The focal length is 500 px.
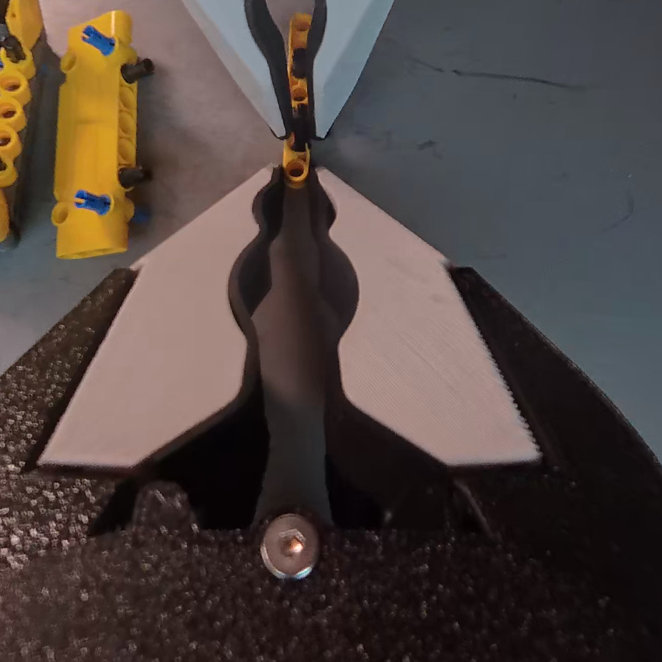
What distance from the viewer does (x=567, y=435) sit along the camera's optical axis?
0.242 feet

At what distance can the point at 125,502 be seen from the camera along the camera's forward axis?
0.215ft

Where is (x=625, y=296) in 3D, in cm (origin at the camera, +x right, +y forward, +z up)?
(8.5, 15.3, 1.3)

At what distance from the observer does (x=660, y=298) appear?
154 mm

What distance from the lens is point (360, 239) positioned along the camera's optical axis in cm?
10.3

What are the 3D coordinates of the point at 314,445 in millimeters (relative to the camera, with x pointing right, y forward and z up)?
(-5, 149, -29)

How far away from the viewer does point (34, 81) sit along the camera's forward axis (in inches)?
5.58

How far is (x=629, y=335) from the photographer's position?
0.153 m

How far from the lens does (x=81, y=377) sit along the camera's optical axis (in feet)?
0.249

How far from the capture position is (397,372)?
0.261ft

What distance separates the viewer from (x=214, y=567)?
0.056m
